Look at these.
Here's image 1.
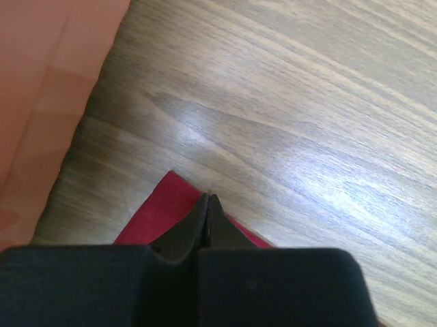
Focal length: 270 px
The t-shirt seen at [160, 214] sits 6.0 inches from the camera.
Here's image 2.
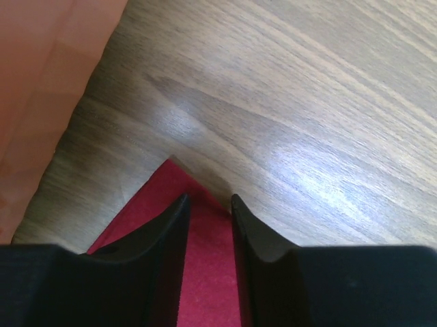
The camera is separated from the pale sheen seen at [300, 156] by 5.9 inches.
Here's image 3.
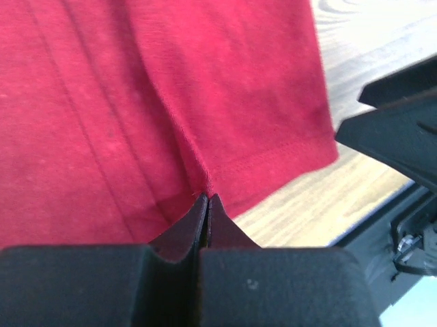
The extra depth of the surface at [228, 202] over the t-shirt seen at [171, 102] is 1.0 inches.
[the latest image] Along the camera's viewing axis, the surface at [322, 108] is 7.5 inches out.
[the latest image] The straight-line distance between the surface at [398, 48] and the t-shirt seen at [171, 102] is 8.2 inches.
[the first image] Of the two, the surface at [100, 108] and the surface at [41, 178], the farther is the surface at [100, 108].
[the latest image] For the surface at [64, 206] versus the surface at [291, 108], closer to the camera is the surface at [64, 206].
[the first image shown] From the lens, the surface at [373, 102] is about 5.6 inches away.
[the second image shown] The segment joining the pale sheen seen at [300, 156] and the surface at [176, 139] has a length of 2.7 inches.
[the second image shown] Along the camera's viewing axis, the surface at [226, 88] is 5.6 inches out.
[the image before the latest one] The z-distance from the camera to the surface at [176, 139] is 5.8 inches.
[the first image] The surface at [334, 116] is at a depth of 5.7 inches.
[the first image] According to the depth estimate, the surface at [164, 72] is 5.6 inches from the camera.
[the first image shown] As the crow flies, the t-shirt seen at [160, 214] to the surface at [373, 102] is 5.2 inches.
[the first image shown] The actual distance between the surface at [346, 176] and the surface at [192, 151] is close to 3.4 inches.
